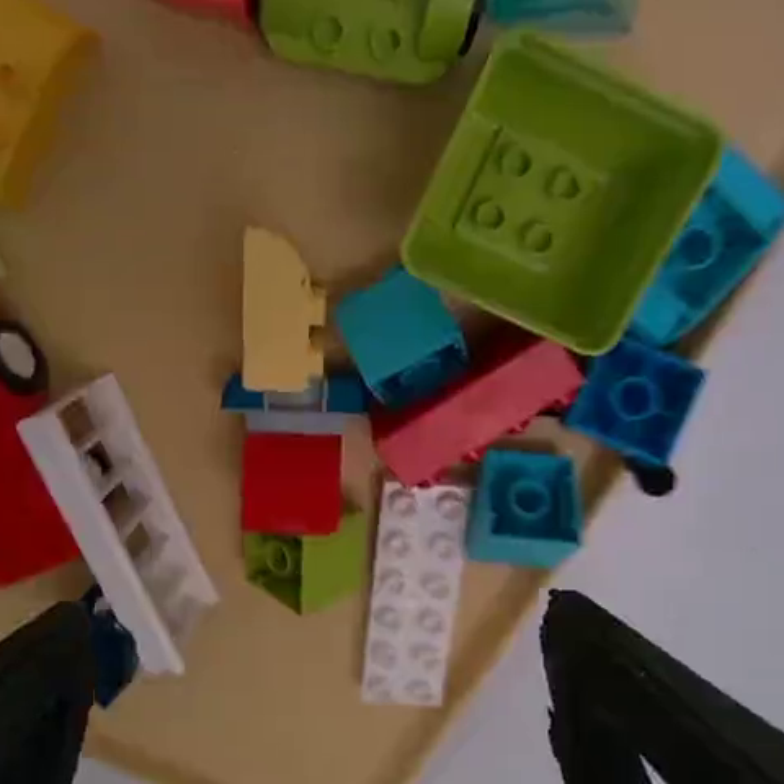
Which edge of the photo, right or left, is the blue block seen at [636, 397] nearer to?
right
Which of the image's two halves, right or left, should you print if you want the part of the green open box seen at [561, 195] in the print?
right
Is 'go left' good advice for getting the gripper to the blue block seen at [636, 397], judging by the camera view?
no
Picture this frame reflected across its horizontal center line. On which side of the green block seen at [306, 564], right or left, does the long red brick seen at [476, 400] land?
right
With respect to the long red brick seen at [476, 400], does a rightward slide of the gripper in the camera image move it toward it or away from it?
toward it
